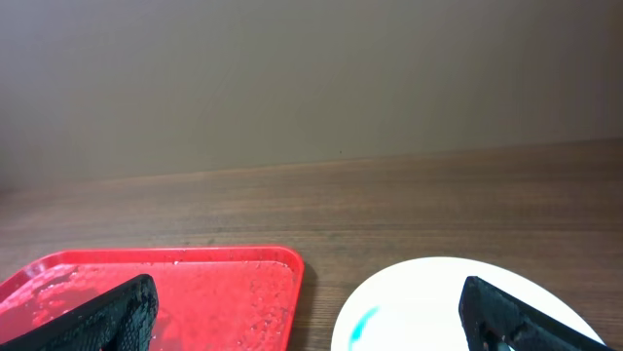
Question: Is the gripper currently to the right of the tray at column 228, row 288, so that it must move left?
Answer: yes

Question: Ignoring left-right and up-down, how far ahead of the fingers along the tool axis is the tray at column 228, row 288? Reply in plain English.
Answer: 20.4 cm along the approach axis.

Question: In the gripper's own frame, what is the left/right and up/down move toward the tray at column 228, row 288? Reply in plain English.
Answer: You'd move 9.4 cm to the left and 19.9 cm down.

